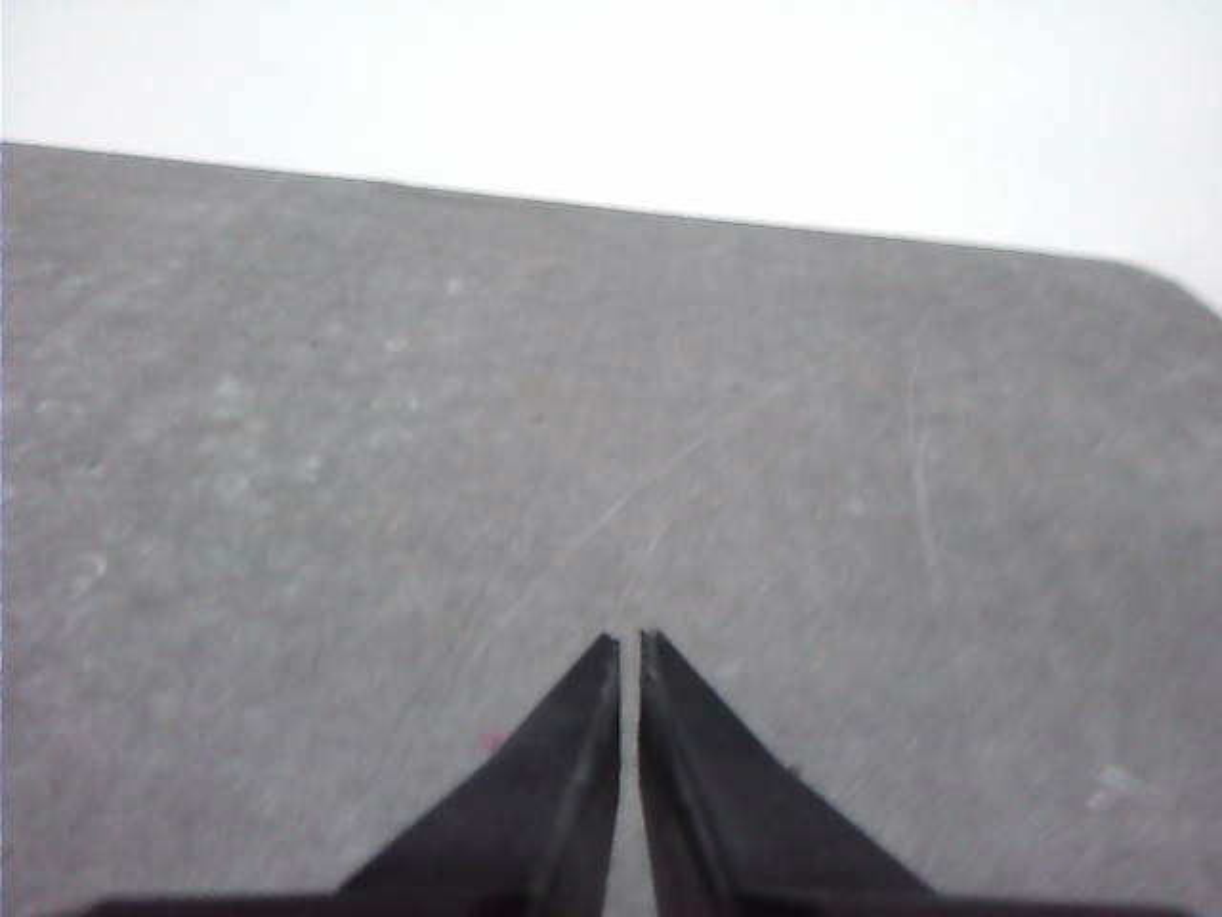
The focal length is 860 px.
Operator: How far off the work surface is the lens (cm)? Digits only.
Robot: 22.0
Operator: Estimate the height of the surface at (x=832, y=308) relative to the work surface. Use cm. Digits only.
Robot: 0.0
